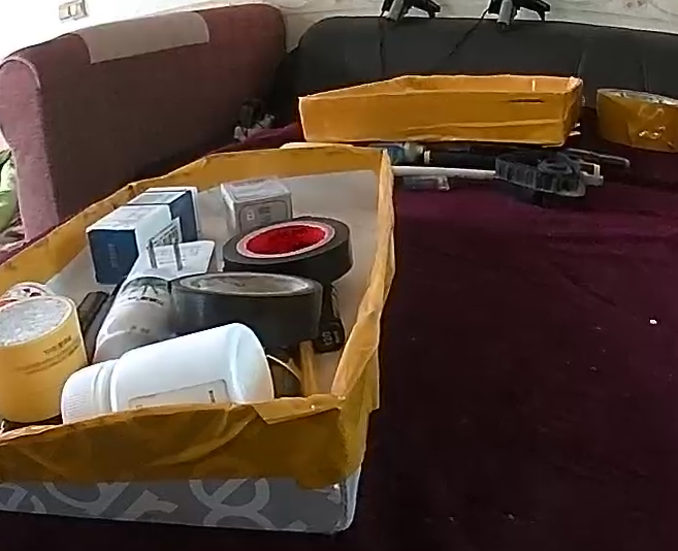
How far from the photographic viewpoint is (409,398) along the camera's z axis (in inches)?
9.23

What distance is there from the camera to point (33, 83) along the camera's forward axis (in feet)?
4.13

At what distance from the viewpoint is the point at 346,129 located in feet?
1.82

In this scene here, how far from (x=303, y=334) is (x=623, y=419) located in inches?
4.84

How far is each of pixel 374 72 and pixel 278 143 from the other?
121.1 cm

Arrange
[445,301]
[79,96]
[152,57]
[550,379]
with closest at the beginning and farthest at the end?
[550,379] → [445,301] → [79,96] → [152,57]

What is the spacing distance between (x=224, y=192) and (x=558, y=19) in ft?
5.30

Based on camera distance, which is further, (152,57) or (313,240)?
(152,57)

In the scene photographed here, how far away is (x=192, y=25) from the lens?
1.67 m

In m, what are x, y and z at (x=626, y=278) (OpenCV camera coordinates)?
(0.157, -0.005, 0.325)

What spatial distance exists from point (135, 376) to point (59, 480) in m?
0.04

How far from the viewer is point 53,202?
54.71 inches

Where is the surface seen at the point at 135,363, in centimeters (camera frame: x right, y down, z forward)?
(-5.8, 2.4, 17.5)

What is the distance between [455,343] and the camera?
27.0 cm

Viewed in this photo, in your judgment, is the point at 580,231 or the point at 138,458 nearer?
the point at 138,458

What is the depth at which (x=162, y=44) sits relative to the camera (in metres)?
1.56

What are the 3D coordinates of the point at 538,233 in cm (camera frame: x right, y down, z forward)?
(12.4, -3.0, 38.6)

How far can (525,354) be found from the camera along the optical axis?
0.848 ft

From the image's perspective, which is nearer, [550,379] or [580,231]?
[550,379]

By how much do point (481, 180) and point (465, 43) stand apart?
50.66 inches

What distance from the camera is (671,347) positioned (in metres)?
0.26

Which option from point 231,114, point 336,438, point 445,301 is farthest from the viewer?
point 231,114

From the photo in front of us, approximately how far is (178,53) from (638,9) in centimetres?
125.0
